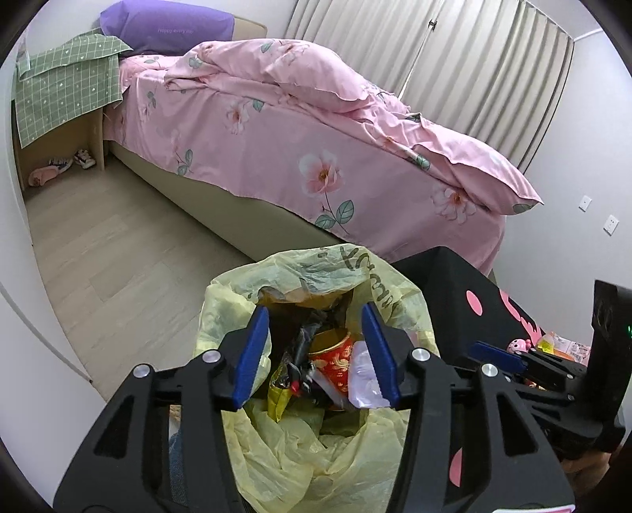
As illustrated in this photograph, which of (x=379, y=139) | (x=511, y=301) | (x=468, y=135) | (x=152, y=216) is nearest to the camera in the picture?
(x=511, y=301)

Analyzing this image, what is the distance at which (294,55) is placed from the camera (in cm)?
43.5

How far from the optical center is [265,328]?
10.5 cm

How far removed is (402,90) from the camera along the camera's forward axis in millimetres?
1732

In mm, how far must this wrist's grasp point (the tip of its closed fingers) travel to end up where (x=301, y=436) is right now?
140

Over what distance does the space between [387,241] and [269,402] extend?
0.47 m

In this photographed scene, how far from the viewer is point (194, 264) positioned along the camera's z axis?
79.0cm

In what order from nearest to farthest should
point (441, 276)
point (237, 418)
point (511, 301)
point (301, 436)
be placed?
1. point (237, 418)
2. point (301, 436)
3. point (441, 276)
4. point (511, 301)

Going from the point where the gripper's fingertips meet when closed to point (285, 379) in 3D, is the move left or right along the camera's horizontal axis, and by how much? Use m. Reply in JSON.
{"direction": "left", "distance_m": 0.025}

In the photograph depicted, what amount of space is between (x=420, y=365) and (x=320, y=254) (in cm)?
19.1

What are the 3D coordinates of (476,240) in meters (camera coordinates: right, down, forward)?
(0.378, -0.025, 0.473)

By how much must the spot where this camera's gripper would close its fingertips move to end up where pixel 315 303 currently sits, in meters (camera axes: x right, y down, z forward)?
(0.002, 0.016, 0.103)

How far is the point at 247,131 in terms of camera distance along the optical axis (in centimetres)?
59.1

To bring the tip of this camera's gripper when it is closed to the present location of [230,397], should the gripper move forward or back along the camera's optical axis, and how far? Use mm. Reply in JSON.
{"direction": "back", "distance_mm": 69}

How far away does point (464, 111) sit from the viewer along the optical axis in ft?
5.15

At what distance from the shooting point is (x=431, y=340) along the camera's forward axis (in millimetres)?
216

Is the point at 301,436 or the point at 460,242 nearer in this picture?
the point at 301,436

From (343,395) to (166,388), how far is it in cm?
19.4

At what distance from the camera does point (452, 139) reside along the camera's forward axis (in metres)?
0.44

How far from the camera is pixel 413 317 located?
23.7 centimetres

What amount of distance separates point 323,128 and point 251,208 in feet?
1.09

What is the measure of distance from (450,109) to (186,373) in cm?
239.2

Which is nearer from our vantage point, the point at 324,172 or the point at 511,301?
the point at 511,301

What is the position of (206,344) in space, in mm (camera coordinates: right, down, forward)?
(-75, 66, 151)

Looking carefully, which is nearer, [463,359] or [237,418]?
[237,418]

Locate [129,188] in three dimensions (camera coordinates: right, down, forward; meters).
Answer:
(-0.925, -0.319, 0.936)

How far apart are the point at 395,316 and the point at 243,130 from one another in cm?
60.4
